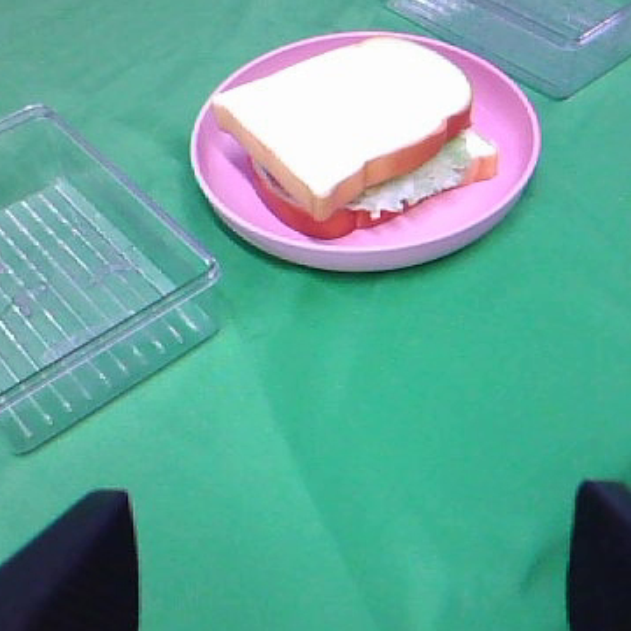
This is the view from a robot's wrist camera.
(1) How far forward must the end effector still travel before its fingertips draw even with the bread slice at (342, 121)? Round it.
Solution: Measured along the approach axis, the fingertips are short of the bread slice at (342, 121) by 40 cm.
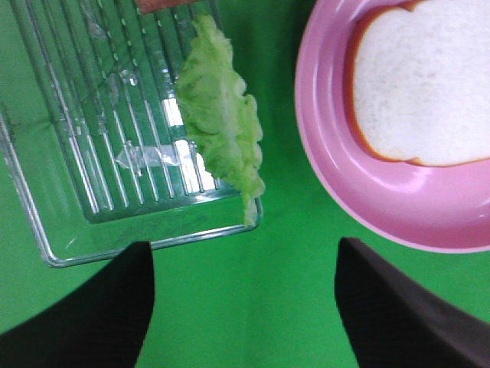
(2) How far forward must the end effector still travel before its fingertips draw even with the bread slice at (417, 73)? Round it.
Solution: Measured along the approach axis, the fingertips are short of the bread slice at (417, 73) by 13 cm.
